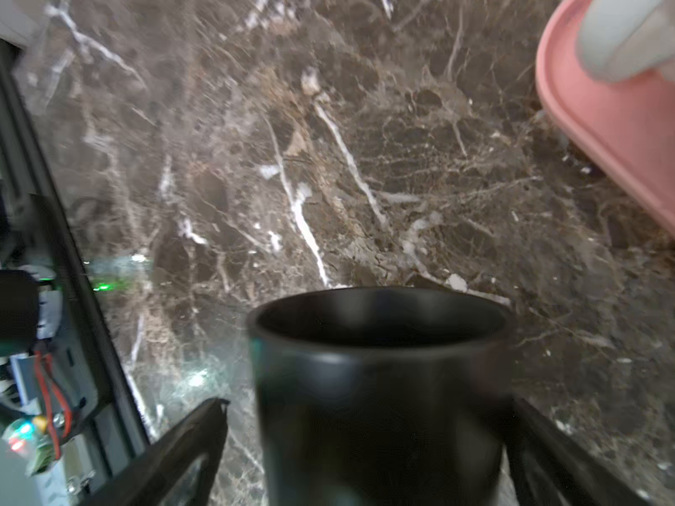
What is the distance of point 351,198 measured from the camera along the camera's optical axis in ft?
0.52

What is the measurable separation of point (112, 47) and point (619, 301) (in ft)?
1.28

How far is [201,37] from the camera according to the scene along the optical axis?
21.5 cm

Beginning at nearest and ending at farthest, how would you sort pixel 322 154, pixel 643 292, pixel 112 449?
1. pixel 643 292
2. pixel 322 154
3. pixel 112 449

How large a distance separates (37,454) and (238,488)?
15.3 cm

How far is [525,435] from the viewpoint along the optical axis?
7.2 cm

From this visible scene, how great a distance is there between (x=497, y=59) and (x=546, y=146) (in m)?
0.05

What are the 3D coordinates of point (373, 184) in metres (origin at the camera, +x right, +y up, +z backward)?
(0.021, 0.035, -0.152)

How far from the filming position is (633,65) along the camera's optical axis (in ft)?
0.29

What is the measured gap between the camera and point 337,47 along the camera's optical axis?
16.6 cm

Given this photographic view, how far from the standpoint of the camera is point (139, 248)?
22.9 centimetres

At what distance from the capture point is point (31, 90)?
0.31m

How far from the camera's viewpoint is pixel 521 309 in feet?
0.39

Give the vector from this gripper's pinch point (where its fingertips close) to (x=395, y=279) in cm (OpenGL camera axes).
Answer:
(2.3, 3.7, -4.9)

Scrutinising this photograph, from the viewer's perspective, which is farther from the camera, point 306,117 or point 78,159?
point 78,159

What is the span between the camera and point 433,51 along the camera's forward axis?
142mm

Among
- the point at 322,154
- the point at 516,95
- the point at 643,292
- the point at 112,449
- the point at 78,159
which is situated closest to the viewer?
the point at 643,292

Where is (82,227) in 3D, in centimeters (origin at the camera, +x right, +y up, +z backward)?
(-21.5, 2.1, -26.2)

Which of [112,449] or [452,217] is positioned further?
[112,449]

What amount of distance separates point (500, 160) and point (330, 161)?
8.9cm

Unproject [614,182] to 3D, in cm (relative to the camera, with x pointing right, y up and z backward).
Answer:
(11.5, 2.7, -10.7)

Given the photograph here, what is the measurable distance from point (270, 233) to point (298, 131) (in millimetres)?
60

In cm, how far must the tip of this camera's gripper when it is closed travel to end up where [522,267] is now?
9.0

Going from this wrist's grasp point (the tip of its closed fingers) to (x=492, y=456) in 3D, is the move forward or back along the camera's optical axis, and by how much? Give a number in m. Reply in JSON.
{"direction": "back", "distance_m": 0.023}

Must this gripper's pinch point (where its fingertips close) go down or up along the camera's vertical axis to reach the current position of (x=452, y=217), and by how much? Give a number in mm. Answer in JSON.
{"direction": "up", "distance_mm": 66}

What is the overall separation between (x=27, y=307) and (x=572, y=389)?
0.35 meters

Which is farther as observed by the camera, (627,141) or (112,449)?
(112,449)
